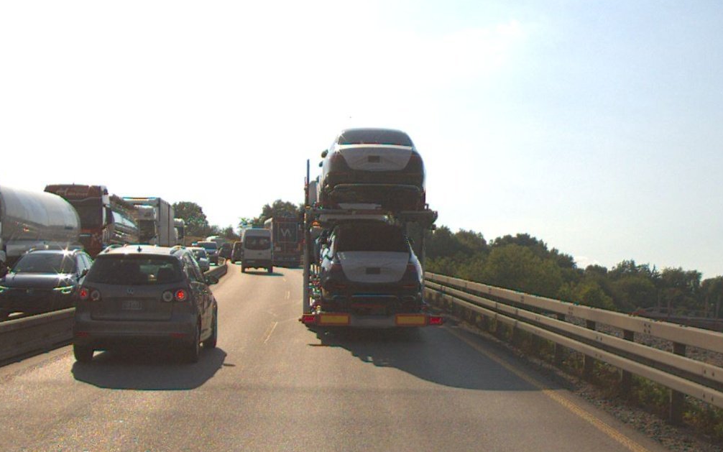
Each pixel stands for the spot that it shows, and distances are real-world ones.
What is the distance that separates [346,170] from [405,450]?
37.1 ft

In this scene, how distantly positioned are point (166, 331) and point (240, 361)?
181 cm

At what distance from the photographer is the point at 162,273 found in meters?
15.3

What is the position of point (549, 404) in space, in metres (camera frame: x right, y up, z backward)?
(1.99, -1.80, -12.24)

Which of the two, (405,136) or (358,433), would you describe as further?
(405,136)

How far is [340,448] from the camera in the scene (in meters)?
9.35

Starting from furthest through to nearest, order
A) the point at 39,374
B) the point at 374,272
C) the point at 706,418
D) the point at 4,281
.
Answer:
the point at 4,281, the point at 374,272, the point at 39,374, the point at 706,418

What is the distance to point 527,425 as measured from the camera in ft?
35.3

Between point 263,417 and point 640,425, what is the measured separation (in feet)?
11.8

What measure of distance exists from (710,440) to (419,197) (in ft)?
37.4

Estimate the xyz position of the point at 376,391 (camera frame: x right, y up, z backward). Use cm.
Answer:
(18, -182, -1329)

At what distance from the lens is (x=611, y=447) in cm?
949

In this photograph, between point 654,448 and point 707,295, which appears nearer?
point 654,448

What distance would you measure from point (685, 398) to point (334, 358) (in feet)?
23.3

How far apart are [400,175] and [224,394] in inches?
323

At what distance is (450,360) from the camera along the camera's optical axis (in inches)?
682

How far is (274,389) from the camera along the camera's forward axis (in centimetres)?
1342

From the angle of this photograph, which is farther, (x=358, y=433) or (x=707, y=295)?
(x=707, y=295)

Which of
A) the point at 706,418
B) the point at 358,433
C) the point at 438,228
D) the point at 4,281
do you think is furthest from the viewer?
the point at 4,281

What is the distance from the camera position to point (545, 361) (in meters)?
17.6

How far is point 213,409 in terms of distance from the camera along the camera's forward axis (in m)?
11.6

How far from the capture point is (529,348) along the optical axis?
18621mm

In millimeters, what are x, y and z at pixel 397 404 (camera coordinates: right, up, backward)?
(375, -1792, -12229)
